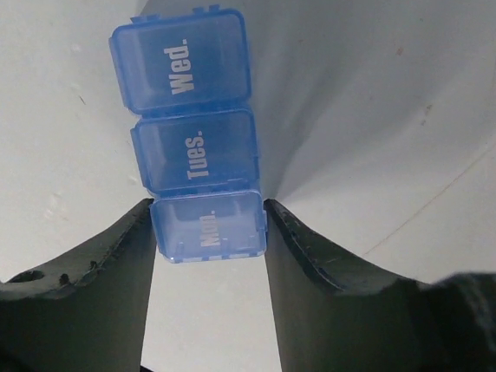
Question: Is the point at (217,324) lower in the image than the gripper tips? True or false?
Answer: True.

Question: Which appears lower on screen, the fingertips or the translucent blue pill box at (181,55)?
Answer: The fingertips.

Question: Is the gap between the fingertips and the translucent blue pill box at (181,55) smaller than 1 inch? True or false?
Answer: False.

